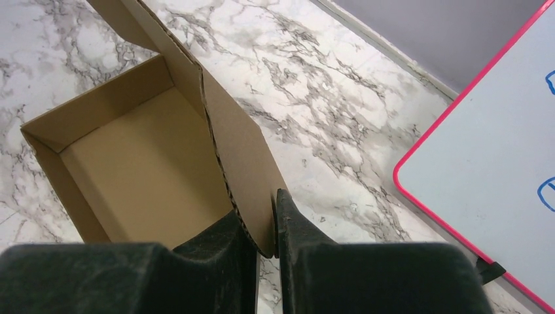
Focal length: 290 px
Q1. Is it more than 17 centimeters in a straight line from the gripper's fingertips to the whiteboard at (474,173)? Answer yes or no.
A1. Yes.

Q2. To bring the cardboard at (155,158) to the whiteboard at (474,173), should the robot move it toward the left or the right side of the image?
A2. Right.

